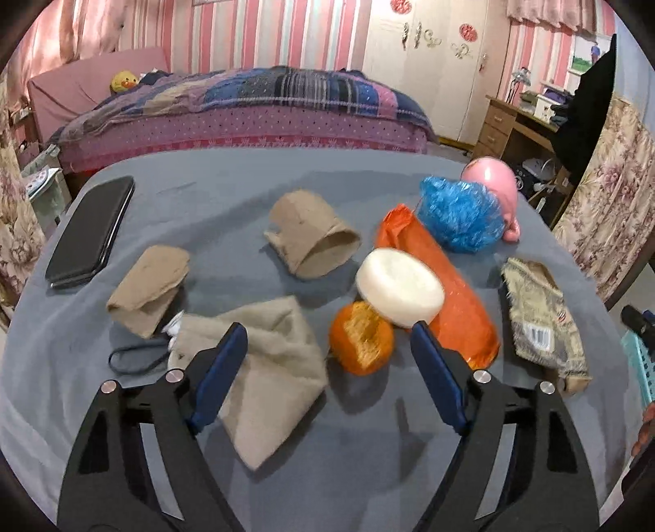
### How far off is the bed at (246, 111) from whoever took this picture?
865 mm or so.

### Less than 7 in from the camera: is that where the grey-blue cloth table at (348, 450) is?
yes

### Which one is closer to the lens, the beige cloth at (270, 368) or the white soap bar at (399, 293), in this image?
The beige cloth is in front.

